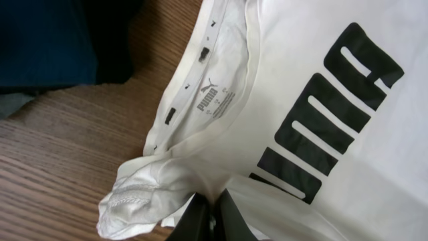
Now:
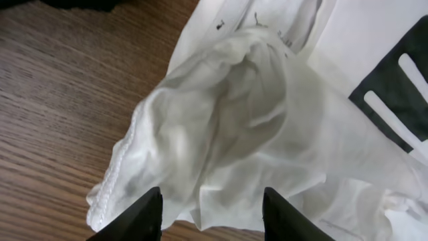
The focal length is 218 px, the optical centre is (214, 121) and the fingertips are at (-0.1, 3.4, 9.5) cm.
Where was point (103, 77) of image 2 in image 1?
[114, 122]
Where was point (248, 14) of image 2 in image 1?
[204, 79]
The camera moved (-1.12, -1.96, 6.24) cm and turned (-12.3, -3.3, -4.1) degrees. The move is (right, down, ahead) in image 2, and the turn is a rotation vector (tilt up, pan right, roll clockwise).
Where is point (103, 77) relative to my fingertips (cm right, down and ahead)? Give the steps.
In image 1: (114, 122)
Lens distortion: small
Without the rotation = (114, 122) rotated by (12.3, 3.3, 4.1) degrees = (128, 68)
Disparity in x = 128 - 103 = 25 px
Pixels from centre = 128 - 214 = -86 px
Depth = (focal length × move right - pixels from centre × move ahead) / disparity = (218 × (-1.12) - (-86) × 6.24) / 25 = (-244.16 - (-536.64)) / 25 = 292.48 / 25 = 11.7 cm
Right of the camera = (x - centre x) × depth / focal length = (103 - 214) × 11.7 / 218 = -6.0 cm
Down from the camera = (y - centre y) × depth / focal length = (77 - 121) × 11.7 / 218 = -2.4 cm
Offset = (right, down, depth) - fingertips = (-6.0, -2.4, 11.7) - (-0.1, 3.4, 9.5) = (-5.9, -5.8, 2.2) cm
Between the fingers? no
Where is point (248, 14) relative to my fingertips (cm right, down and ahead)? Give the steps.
In image 1: (204, 79)
Lens distortion: small
Without the rotation = (204, 79) rotated by (12.3, 3.3, 4.1) degrees = (221, 27)
Disparity in x = 221 - 248 = -27 px
Pixels from centre = 221 - 214 = 7 px
Depth = (focal length × move right - pixels from centre × move ahead) / disparity = (218 × (-1.12) - 7 × 6.24) / (-27) = (-244.16 - 43.68) / (-27) = -287.84 / (-27) = 10.7 cm
Right of the camera = (x - centre x) × depth / focal length = (248 - 214) × 10.7 / 218 = 1.7 cm
Down from the camera = (y - centre y) × depth / focal length = (14 - 121) × 10.7 / 218 = -5.3 cm
Offset = (right, down, depth) - fingertips = (1.7, -5.3, 10.7) - (-0.1, 3.4, 9.5) = (1.8, -8.7, 1.2) cm
Between the fingers? no
